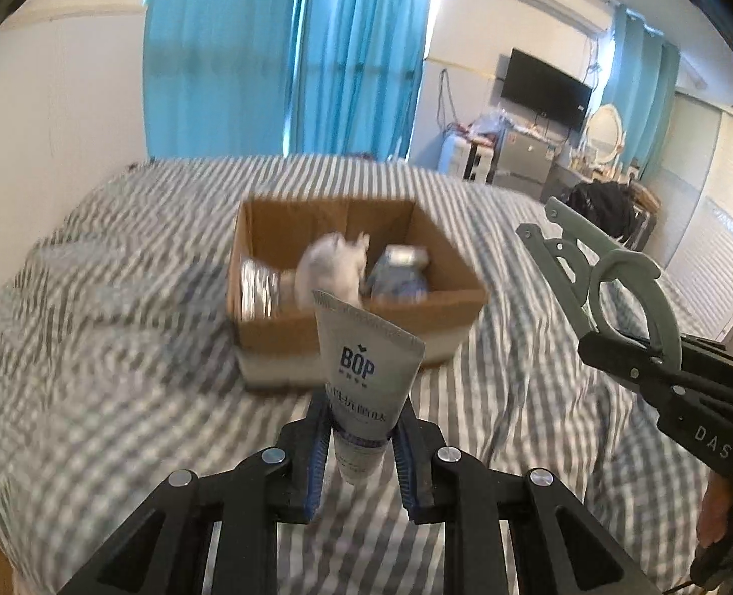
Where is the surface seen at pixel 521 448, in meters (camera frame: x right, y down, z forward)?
(0.148, 0.138, 0.239)

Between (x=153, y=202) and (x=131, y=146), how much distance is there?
0.284 meters

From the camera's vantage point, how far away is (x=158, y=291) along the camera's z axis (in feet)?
0.974

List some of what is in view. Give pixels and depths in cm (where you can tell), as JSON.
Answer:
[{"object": "bluish pack", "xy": [400, 274], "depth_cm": 31.8}, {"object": "silvery packet", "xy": [260, 291], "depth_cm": 26.1}, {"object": "open cardboard box", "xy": [281, 337], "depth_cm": 20.4}, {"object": "TV", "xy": [546, 88], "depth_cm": 152.3}, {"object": "bed", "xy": [92, 376]}]

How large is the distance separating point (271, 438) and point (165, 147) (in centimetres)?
101.4

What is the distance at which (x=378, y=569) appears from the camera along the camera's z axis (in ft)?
0.501

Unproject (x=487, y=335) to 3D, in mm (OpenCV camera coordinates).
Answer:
(142, 43, 340)

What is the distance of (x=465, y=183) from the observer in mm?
658

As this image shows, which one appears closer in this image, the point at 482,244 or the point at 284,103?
the point at 482,244

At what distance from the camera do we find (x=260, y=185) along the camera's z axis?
54.5 centimetres

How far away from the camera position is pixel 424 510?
0.191 feet

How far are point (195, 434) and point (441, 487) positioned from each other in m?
0.212

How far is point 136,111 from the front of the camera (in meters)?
0.506

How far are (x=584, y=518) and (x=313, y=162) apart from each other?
2.329ft

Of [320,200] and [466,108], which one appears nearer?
[320,200]

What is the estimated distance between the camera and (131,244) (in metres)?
0.361

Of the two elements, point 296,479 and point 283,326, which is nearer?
point 296,479

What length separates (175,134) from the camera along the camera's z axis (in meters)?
0.803
